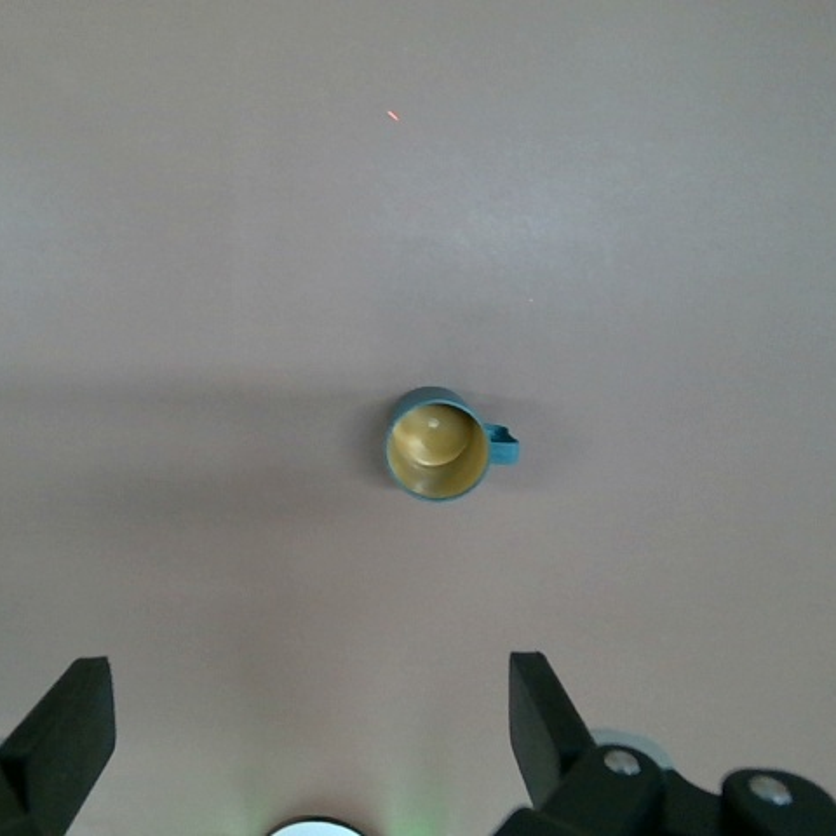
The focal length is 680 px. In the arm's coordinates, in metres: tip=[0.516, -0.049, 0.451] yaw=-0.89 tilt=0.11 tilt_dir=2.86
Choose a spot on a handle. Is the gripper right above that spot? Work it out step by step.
Handle: pixel (504, 444)
Spot straight below the gripper: (385, 396)
Gap right in the image: about 0.097 m
Gap up in the image: about -0.027 m
Image right, in the arm's axes = (cos(yaw), sin(yaw)) = (cos(-0.89), sin(-0.89)) = (0.629, -0.777)
Image up, in the arm's axes = (-sin(yaw), cos(yaw)) = (0.777, 0.629)
Move = gap right * image right + gap up * image up = 0.097 * (0.629, -0.777) + (-0.027) * (0.777, 0.629) = (0.040, -0.092) m
Target = tip + move = (0.516, -0.049) + (0.040, -0.092) = (0.556, -0.141) m
Distance to move = sqrt(0.040^2 + (-0.092)^2) = 0.100 m
Lined up (within 0.02 m)? 0.100 >= 0.02, so no
